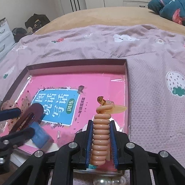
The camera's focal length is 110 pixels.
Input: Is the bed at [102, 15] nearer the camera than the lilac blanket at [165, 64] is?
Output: no
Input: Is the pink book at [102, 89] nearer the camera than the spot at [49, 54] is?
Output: yes
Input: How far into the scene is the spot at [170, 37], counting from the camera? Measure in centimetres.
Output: about 34.9 centimetres
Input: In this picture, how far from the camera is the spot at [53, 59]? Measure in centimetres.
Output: about 34.5 centimetres
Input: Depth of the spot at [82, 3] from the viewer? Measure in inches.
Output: about 88.5 inches
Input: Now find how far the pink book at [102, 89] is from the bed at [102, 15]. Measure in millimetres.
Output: about 822 millimetres
